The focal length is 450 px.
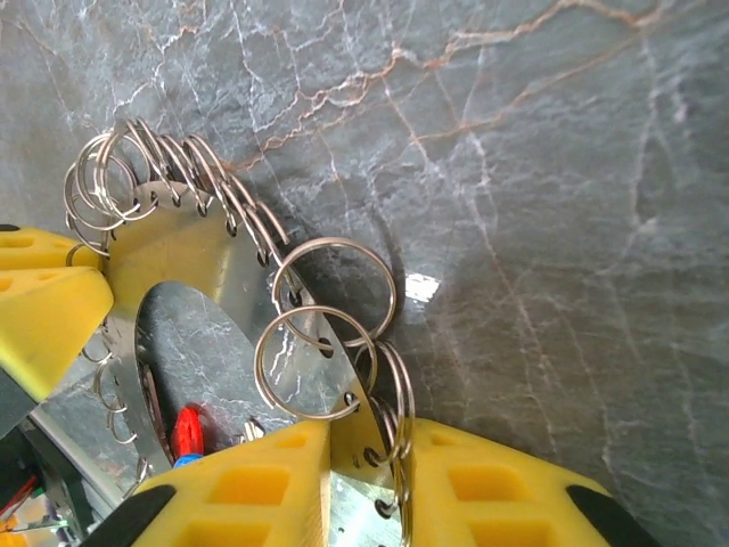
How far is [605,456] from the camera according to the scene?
0.220 ft

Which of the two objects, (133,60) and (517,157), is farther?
(133,60)

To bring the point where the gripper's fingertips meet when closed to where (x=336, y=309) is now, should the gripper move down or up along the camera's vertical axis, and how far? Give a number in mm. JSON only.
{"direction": "up", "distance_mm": 27}

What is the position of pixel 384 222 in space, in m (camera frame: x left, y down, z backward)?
(-0.003, -0.008, -0.080)

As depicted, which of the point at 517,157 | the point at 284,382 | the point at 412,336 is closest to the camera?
the point at 517,157

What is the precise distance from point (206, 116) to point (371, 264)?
54 millimetres

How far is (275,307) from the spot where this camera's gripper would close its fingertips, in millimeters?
35

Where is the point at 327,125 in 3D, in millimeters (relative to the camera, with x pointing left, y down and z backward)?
(8, -26, -81)

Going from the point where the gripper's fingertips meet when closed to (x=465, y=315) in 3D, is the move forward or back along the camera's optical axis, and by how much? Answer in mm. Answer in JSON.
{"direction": "back", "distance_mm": 18}

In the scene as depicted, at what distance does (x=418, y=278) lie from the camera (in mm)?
79

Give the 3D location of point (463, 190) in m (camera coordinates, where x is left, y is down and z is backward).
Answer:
(-0.014, -0.012, -0.069)

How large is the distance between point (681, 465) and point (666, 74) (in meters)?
0.05

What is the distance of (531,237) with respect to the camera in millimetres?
64

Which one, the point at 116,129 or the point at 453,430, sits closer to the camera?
the point at 453,430

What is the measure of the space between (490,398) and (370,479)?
0.03m

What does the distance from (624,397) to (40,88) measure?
0.644 ft

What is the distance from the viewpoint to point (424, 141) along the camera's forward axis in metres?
0.07

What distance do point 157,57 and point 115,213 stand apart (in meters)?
0.05

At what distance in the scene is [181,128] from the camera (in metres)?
0.11

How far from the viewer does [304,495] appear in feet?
0.20

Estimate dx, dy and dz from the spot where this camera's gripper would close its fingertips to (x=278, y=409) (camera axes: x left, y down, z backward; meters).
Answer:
(0.025, 0.003, -0.028)

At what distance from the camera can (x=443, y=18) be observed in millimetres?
63

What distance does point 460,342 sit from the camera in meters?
0.08

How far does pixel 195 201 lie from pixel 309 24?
2.00 inches

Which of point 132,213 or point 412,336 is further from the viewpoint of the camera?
point 132,213

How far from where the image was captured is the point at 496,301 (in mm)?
71

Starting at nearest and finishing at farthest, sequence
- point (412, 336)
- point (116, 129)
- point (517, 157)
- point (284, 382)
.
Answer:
point (517, 157) → point (412, 336) → point (284, 382) → point (116, 129)
